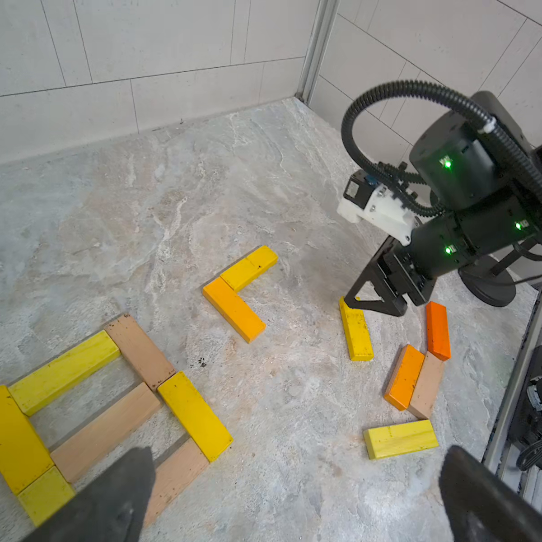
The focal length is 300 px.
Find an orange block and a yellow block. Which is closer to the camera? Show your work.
Orange block: pixel (409, 362), depth ≈ 41.5 cm
Yellow block: pixel (57, 377), depth ≈ 29.1 cm
Depths: 29.1 < 41.5
Closer: yellow block
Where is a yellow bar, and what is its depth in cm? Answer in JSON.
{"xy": [6, 432], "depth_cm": 26.0}
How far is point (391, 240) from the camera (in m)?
0.339
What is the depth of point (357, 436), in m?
0.354
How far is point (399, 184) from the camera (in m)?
0.311
